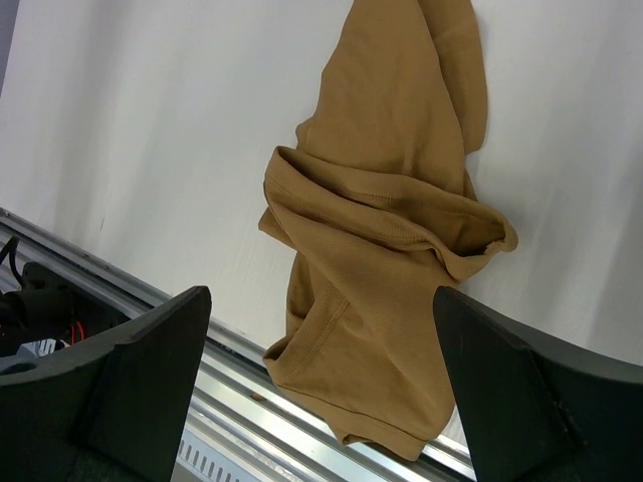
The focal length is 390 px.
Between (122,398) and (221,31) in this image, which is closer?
(122,398)

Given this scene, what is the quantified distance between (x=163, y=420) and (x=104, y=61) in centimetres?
53.3

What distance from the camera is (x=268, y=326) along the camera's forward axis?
38.4cm

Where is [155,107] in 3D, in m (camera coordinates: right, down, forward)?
(-0.198, -0.160, 0.455)

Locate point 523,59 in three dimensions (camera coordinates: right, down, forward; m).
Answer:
(0.151, -0.142, 0.297)

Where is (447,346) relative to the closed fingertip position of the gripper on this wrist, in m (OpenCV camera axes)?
(0.044, 0.016, -0.013)

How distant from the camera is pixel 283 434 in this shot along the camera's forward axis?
0.38m

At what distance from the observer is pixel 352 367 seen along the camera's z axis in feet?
1.04

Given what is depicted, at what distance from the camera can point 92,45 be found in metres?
0.51

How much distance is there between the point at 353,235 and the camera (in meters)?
0.30

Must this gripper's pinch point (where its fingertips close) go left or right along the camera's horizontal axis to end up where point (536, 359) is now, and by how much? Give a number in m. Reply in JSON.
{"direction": "right", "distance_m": 0.046}

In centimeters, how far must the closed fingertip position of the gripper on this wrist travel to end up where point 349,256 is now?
15.0

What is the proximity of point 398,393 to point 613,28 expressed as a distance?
30.6cm

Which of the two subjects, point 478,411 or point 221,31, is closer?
point 478,411

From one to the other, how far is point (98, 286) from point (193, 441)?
22.3 cm

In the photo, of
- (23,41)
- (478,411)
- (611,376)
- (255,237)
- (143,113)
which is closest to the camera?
(611,376)

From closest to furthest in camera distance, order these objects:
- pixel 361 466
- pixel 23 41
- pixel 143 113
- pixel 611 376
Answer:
1. pixel 611 376
2. pixel 361 466
3. pixel 143 113
4. pixel 23 41

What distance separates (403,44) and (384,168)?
0.10m

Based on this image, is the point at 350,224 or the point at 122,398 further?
the point at 350,224

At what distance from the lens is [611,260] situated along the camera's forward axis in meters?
0.27

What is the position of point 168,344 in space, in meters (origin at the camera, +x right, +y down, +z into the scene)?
(-0.045, 0.028, 0.111)

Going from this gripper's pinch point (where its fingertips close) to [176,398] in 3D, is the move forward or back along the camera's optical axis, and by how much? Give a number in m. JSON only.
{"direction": "back", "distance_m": 0.032}

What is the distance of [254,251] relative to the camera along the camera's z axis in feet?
1.29

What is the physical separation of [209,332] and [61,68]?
0.43m

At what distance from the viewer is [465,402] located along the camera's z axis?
0.390 ft

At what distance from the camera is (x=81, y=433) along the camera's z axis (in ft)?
0.24

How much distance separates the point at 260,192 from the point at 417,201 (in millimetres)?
162
